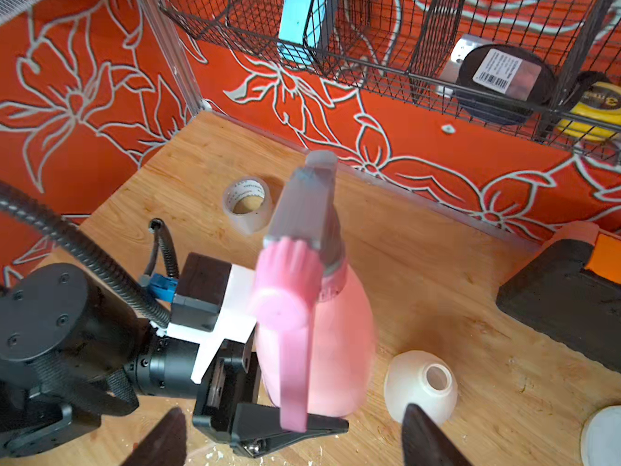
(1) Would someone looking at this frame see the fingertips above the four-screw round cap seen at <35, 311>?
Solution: No.
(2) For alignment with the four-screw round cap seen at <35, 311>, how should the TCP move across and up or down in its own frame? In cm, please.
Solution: 14.9 centimetres left, then 2.2 centimetres down.
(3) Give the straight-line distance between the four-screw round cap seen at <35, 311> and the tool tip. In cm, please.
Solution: 16.9 centimetres.
